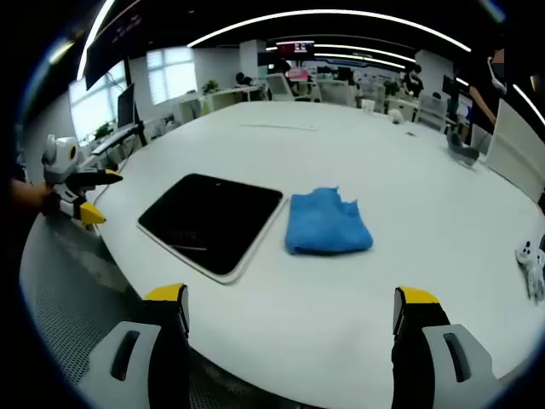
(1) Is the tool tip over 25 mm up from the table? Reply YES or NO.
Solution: YES
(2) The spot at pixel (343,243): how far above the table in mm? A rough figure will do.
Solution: 18 mm
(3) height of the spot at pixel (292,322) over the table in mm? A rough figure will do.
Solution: 0 mm
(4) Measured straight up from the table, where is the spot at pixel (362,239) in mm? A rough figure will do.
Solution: 19 mm
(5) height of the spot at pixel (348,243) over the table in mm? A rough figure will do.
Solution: 18 mm
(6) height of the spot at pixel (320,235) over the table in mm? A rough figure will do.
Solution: 22 mm
